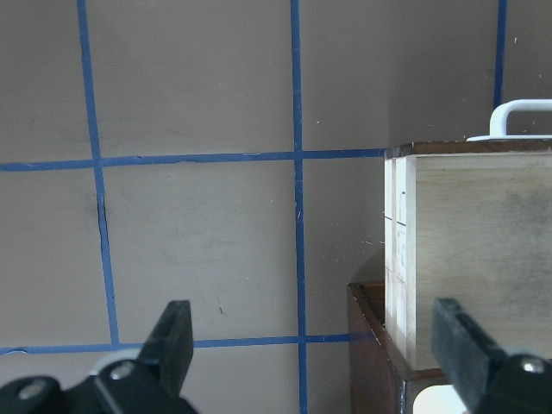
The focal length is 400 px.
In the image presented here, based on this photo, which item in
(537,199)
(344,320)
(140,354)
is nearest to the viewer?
(140,354)

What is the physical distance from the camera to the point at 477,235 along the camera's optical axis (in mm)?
378

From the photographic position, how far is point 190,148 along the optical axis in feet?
1.563

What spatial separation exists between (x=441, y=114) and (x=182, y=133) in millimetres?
307

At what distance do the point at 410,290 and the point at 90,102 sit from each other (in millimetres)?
400

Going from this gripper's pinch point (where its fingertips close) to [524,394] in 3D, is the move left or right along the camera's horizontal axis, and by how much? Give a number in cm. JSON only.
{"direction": "right", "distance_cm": 3.9}

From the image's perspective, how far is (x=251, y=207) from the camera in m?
0.490

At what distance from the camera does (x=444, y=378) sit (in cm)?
31.0

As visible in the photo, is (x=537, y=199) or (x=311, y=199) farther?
(x=311, y=199)

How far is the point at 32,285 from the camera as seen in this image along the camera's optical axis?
0.496 metres

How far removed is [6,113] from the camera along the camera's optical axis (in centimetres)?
46.3

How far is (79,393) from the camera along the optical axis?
3.85 inches

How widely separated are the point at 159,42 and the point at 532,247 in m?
0.445

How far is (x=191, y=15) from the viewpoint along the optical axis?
1.489 feet

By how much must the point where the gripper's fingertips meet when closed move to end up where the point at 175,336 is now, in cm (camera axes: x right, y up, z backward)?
(-4.4, -0.1, 3.6)

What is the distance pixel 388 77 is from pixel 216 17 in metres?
0.209

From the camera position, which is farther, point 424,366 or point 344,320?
point 344,320

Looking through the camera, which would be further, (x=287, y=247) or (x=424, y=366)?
(x=287, y=247)

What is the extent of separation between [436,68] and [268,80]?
0.198 metres

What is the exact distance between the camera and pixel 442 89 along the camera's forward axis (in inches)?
18.73

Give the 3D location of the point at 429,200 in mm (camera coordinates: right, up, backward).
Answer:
(136, 5, -374)

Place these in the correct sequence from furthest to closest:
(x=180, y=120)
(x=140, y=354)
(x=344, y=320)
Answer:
(x=344, y=320) → (x=180, y=120) → (x=140, y=354)

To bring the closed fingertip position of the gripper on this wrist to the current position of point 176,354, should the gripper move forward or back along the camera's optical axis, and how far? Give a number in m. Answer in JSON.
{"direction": "back", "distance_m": 0.035}

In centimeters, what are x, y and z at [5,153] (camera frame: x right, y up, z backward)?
(-32.5, 6.1, -47.0)

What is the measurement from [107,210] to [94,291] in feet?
0.339

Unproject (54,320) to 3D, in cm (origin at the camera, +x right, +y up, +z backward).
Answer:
(-28.6, -14.4, -50.4)

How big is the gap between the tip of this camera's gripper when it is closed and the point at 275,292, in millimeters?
355
